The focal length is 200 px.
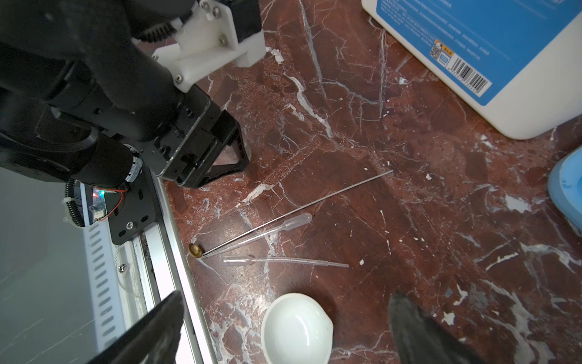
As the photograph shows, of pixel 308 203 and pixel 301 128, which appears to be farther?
pixel 301 128

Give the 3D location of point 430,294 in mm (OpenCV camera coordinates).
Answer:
(140, 98, 195)

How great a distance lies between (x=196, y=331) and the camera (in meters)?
0.226

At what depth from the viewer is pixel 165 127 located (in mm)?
154

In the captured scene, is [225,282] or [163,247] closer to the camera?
[225,282]

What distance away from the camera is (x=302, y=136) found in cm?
27.1

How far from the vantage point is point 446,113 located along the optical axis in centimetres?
24.2

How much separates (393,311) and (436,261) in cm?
15.3

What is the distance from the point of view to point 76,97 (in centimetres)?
11.2

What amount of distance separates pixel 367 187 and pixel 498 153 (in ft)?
0.455

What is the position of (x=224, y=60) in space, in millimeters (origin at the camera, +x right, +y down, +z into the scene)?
(-45, -88, 156)

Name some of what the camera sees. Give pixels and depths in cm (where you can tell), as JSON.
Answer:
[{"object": "thin glass rod", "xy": [330, 196]}, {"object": "small white dish", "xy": [296, 326], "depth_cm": 20.0}]

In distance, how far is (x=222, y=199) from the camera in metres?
0.268

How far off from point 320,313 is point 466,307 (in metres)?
0.132

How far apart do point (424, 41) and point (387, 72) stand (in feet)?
0.153

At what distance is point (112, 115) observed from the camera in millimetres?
128

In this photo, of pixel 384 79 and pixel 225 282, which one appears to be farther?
pixel 384 79

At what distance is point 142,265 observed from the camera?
262mm
